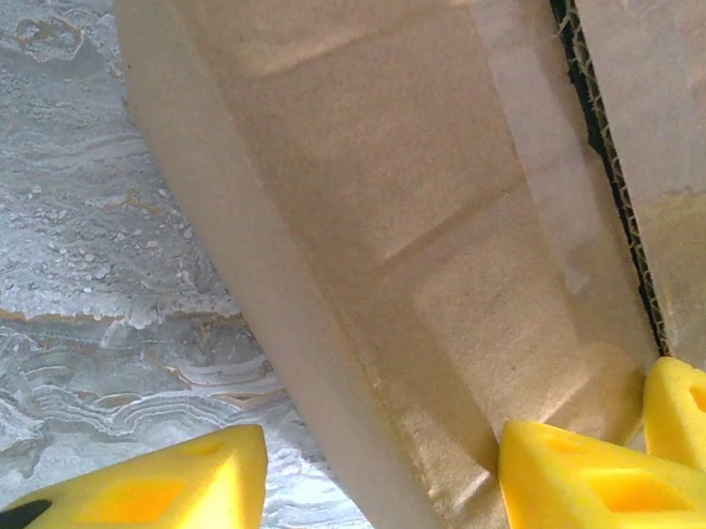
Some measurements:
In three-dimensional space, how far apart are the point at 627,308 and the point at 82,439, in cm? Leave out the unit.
21.3
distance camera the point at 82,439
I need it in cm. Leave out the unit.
20.7
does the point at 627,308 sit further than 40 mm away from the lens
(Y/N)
Y
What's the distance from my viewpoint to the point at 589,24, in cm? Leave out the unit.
8.9
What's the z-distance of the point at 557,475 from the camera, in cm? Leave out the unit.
6.6
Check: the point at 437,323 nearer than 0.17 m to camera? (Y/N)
Y
